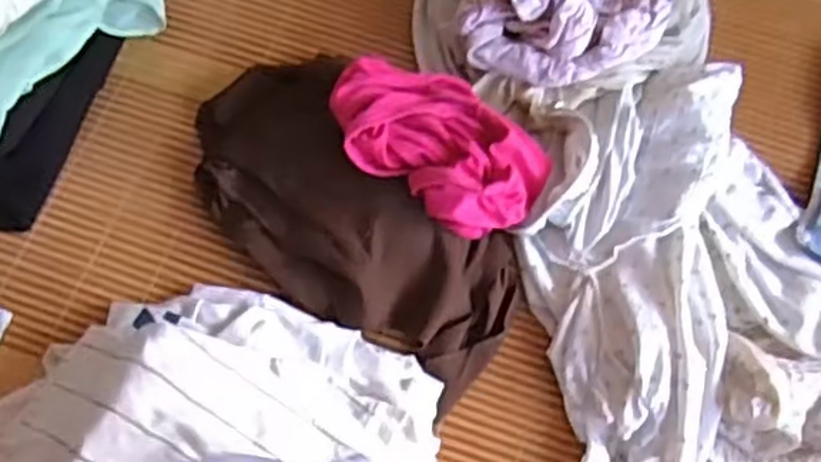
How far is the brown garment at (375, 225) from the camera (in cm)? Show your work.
Edge pixels: (229, 84), (486, 366)
True size ≈ 31.0 cm
Size in pixels = √((486 − 229)² + (366 − 84)²) = 382 px
Focal length ≈ 860 px
Distance from the camera = focal length × true size ÷ size in pixels = 860 × 31.0 ÷ 382 = 69.8 cm
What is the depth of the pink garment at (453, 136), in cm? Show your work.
Edge pixels: (339, 74), (533, 204)
True size ≈ 18.4 cm
Size in pixels = √((533 − 339)² + (204 − 74)²) = 234 px
Distance from the camera = focal length × true size ÷ size in pixels = 860 × 18.4 ÷ 234 = 67.6 cm
